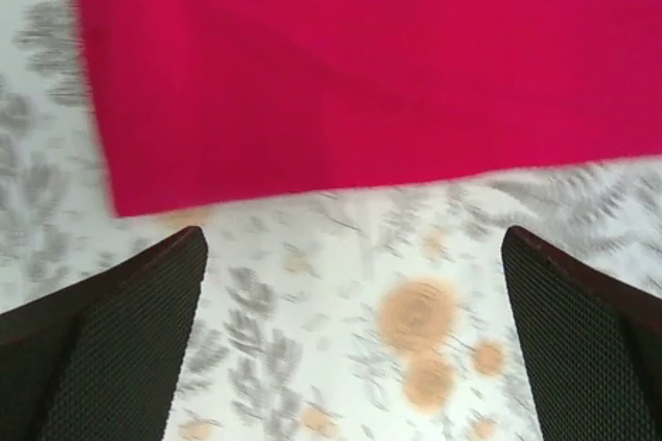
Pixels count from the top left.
Q1. How far is the floral cloth located at [352, 370] in front of your fingers, counting only the gripper's forward direction, in centimetres?
A1. 2.7cm

